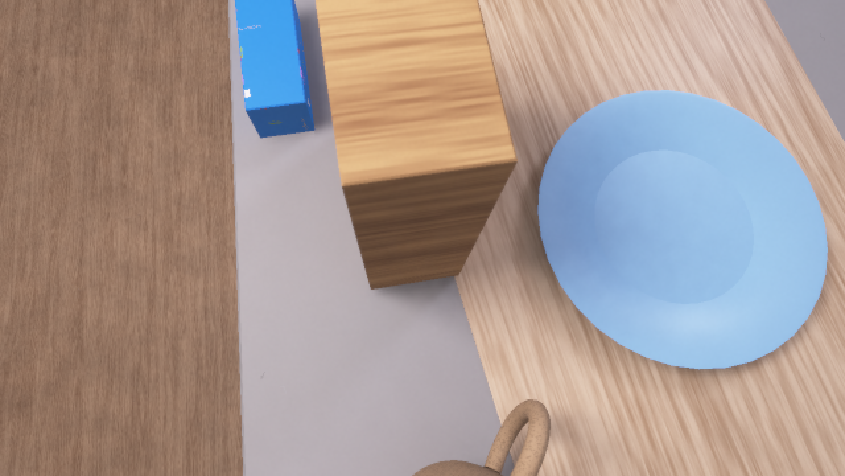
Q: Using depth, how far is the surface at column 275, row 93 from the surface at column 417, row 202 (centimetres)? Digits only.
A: 18.6
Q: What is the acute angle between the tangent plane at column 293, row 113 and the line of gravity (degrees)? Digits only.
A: 0
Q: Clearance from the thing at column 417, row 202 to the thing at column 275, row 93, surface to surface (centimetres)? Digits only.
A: 2.3
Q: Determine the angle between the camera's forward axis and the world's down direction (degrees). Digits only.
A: 17
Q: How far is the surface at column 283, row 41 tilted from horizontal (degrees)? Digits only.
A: 0
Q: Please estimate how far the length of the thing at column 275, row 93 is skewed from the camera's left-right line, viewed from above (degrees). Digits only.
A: 80
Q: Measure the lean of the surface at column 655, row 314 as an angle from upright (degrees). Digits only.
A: 69
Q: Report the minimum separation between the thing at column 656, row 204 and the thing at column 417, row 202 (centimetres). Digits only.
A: 5.6
